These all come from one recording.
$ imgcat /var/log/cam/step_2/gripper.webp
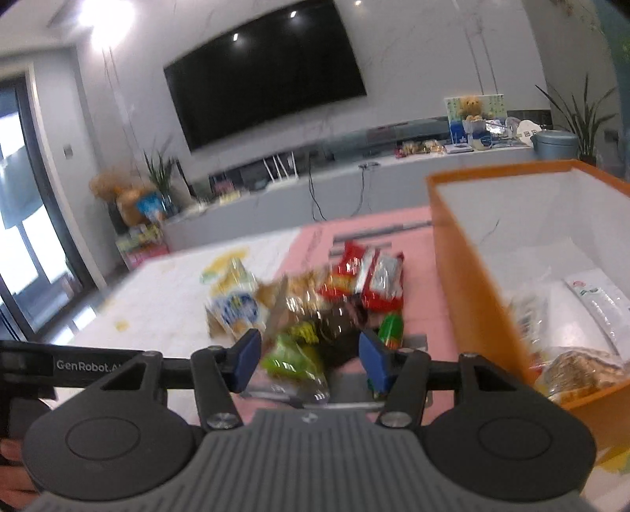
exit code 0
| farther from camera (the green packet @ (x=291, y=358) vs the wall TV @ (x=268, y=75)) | wall TV |
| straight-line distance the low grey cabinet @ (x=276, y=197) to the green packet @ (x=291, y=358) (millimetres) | 1457 |
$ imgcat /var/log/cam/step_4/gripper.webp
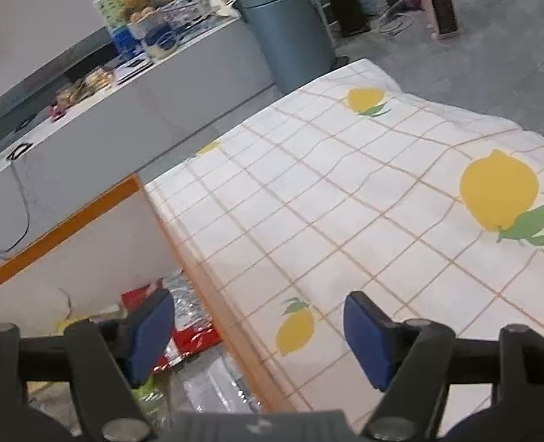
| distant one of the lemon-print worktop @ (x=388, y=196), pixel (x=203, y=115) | pixel (x=203, y=115) |
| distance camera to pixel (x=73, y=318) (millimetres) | 383 |
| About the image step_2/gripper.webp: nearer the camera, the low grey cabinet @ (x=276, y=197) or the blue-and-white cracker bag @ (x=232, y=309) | blue-and-white cracker bag |
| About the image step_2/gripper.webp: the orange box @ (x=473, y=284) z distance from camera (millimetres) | 152 |
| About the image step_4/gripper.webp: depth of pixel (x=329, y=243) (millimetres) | 381 |
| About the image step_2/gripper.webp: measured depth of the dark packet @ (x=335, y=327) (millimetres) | 246 |
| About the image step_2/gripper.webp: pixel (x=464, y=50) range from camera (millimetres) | 1143 |
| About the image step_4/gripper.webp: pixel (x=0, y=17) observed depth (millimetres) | 1295 |
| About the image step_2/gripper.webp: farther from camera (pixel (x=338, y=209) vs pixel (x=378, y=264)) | pixel (x=338, y=209) |
